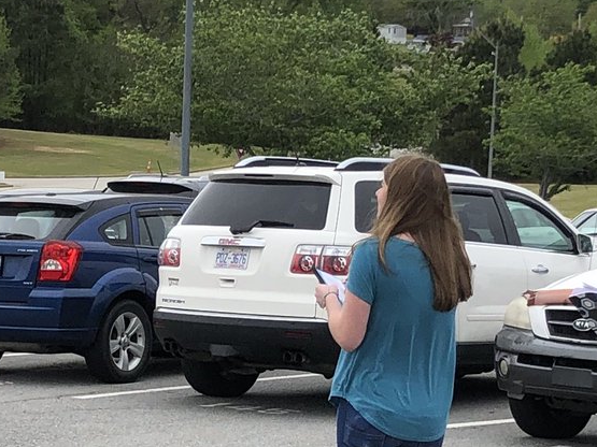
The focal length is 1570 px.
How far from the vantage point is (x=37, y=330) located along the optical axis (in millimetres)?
12928

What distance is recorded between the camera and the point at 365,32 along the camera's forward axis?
45065 millimetres

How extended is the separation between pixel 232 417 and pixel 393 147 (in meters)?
33.7

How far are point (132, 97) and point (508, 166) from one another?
85.0 ft

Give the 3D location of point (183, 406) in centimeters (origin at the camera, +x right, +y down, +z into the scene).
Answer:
(-89, 141, 1206)

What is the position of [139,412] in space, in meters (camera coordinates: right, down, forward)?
(-1.19, 1.41, 11.67)

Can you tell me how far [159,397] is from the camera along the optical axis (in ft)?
41.4

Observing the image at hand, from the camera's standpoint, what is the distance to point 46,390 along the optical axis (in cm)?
1294

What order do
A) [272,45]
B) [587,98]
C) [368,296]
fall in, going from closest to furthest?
[368,296], [272,45], [587,98]

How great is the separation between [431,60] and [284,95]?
10.1 metres

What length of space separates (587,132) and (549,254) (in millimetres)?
47650

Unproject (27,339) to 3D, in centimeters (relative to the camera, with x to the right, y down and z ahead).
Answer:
(-225, 96, 1295)

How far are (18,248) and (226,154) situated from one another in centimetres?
3238

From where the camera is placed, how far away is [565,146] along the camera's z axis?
195ft

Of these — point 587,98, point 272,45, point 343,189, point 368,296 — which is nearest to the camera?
point 368,296

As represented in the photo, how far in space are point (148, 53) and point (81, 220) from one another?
29.6 m

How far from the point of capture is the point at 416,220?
4.84 meters

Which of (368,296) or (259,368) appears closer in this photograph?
(368,296)

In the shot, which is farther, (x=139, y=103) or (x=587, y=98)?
(x=587, y=98)

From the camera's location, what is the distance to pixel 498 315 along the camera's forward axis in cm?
1231

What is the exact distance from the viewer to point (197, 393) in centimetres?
1290

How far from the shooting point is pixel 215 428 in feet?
36.0

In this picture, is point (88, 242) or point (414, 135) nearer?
point (88, 242)
